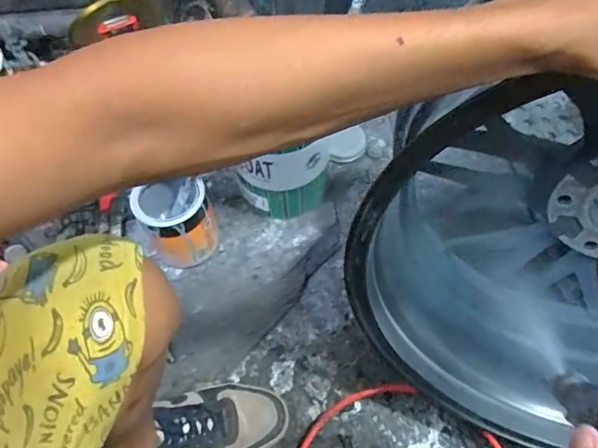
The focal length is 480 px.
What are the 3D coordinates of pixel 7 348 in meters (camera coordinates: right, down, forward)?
(-0.162, 0.069, 0.266)

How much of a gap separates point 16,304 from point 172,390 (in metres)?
0.48

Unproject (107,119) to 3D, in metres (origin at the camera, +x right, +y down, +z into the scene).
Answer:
(-0.087, -0.047, 0.217)

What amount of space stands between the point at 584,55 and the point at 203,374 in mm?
647

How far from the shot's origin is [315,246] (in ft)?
2.69

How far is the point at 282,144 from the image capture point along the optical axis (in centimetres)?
26.3

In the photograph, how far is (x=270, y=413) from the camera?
65.7 centimetres

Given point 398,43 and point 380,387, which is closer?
point 398,43

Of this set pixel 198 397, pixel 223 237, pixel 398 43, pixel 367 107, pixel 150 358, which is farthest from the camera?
pixel 223 237

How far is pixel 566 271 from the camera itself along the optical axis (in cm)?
67.8

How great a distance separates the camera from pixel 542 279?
2.309 ft

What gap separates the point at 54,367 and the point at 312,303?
538 mm

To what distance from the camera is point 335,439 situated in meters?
0.68

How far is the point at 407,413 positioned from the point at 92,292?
554 mm

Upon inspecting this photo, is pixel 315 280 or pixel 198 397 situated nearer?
pixel 198 397

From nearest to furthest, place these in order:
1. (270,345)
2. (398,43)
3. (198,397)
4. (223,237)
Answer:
(398,43)
(198,397)
(270,345)
(223,237)

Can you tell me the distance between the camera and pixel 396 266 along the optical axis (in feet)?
1.94

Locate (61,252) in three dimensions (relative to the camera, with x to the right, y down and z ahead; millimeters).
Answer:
(-144, 18, 291)

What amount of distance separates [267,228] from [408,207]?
1.021 ft

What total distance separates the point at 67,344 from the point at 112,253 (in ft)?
0.20

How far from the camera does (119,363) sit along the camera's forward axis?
11.01 inches

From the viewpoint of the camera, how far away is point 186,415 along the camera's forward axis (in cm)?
63.5

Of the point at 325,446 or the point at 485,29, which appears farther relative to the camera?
the point at 325,446
